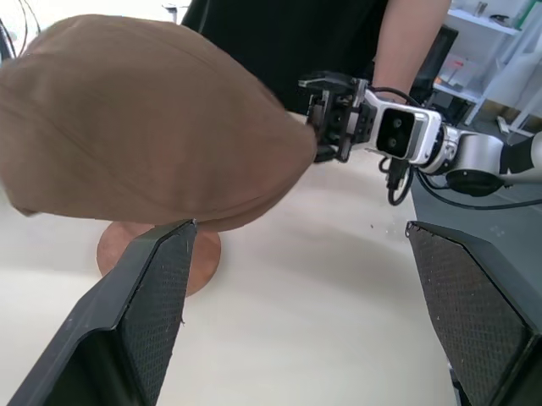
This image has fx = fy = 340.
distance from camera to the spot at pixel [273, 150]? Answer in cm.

23.2 cm

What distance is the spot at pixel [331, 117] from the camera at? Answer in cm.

31.8 cm

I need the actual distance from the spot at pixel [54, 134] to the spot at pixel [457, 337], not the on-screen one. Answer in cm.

20.9 cm

